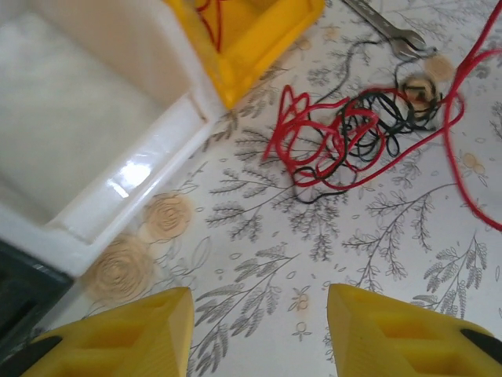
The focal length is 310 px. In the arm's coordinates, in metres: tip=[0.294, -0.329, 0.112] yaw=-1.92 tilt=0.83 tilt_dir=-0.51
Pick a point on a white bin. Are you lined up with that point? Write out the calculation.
White bin: at (110, 101)
Spot straight below the gripper: (233, 303)
Offset right in the picture ≈ -0.085 m
Offset up in the picture ≈ 0.129 m
Picture right, in the arm's axes = (cos(yaw), sin(yaw)) = (cos(-1.92), sin(-1.92)) = (-0.342, -0.940)
Picture up, in the arm's axes = (-sin(yaw), cos(yaw)) = (0.940, -0.342)
Move = offset right · picture right + offset up · picture up = -0.085 · (-0.342, -0.940) + 0.129 · (0.940, -0.342) = (0.150, 0.036) m
New position = tip + move = (0.294, -0.329) + (0.150, 0.036) = (0.444, -0.293) m
Distance to move = √(0.150² + 0.036²) = 0.154 m
Lined up (within 0.02 m)? 0.154 ≥ 0.02, so no
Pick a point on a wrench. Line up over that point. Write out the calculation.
Wrench: at (410, 42)
Spot straight below the gripper: (233, 303)
Offset right in the picture ≈ 0.151 m
Offset up in the picture ≈ 0.209 m
Picture right, in the arm's axes = (cos(yaw), sin(yaw)) = (cos(-1.92), sin(-1.92)) = (-0.342, -0.940)
Picture up, in the arm's axes = (-sin(yaw), cos(yaw)) = (0.940, -0.342)
Move = offset right · picture right + offset up · picture up = 0.151 · (-0.342, -0.940) + 0.209 · (0.940, -0.342) = (0.145, -0.213) m
New position = tip + move = (0.294, -0.329) + (0.145, -0.213) = (0.439, -0.542) m
Distance to move = √(0.145² + (-0.213)²) = 0.258 m
Lined up before the move (within 0.02 m)? 0.258 ≥ 0.02, so no
